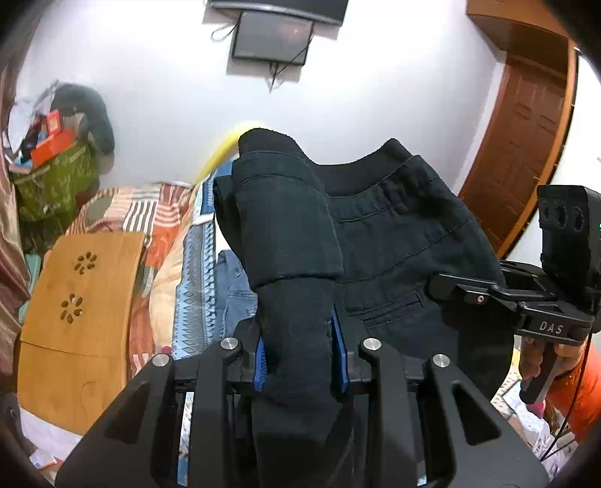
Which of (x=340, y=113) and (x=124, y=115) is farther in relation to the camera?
(x=340, y=113)

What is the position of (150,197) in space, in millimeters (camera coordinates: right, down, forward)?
(-526, -156, 671)

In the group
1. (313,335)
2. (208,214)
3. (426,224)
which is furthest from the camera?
(208,214)

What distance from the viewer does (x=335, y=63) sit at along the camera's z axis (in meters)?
1.049

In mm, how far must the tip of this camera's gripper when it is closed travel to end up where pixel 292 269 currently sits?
41

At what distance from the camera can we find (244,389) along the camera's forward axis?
0.209ft

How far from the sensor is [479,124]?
1.587 m

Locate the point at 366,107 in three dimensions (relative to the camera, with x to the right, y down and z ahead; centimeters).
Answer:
(42.7, -89.0, 130.0)

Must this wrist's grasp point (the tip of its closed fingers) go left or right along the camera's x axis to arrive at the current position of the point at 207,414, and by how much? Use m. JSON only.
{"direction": "left", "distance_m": 0.025}

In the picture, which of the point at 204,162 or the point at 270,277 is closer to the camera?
the point at 270,277

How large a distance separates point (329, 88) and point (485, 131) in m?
1.718

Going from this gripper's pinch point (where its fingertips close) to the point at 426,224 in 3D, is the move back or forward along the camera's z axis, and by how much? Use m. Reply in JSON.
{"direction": "forward", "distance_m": 0.021}

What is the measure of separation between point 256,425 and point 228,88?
4.476ft

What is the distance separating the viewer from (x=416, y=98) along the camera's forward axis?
130.9 cm

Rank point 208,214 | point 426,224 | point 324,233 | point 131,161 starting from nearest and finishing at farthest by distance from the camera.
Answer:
point 324,233
point 426,224
point 208,214
point 131,161

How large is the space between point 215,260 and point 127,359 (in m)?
0.279

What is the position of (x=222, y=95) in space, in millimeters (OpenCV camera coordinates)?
(-435, -805, 1027)

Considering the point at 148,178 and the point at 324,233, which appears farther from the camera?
the point at 148,178

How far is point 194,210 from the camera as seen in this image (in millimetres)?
555

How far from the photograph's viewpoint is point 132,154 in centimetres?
103.9

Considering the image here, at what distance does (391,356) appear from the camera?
6.9 centimetres

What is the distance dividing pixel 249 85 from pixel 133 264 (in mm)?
1099

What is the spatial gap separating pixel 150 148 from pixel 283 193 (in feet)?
4.595

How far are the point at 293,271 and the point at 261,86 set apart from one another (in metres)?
1.319

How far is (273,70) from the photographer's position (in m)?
1.003

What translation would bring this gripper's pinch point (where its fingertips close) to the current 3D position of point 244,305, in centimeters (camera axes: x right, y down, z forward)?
(-10.1, 7.6, 25.9)

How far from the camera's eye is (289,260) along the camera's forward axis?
98 mm
